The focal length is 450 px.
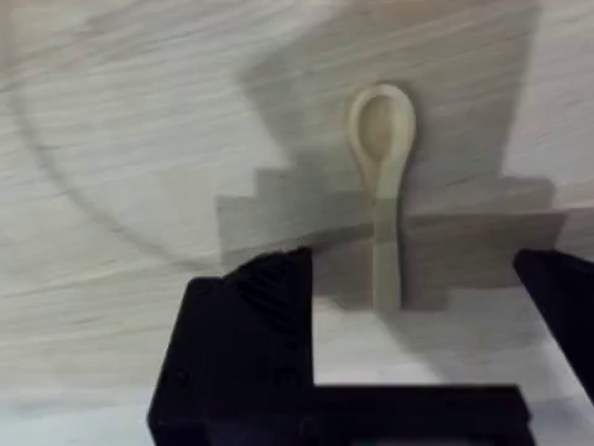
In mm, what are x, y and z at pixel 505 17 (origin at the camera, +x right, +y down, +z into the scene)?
(72, -71, 154)

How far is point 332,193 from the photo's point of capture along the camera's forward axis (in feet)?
0.63

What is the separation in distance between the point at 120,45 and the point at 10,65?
45 mm

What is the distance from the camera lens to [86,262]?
221mm

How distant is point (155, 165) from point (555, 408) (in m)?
0.25

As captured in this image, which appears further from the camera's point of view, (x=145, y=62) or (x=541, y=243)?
(x=541, y=243)

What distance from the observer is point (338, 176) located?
188mm

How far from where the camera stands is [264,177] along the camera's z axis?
0.628ft

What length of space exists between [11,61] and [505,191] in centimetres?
20.1

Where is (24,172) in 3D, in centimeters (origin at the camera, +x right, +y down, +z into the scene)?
(-11.7, -2.2, 19.9)

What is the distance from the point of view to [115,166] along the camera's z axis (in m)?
0.19

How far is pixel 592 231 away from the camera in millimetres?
192

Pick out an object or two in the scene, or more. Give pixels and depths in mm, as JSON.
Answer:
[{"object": "small pale wooden spoon", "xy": [381, 186], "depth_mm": 187}]

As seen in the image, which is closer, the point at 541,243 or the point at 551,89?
the point at 551,89

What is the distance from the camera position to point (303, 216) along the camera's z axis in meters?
0.20

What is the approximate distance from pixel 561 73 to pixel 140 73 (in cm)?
15.6

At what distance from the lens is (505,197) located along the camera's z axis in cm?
18.8

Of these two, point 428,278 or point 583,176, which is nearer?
point 583,176
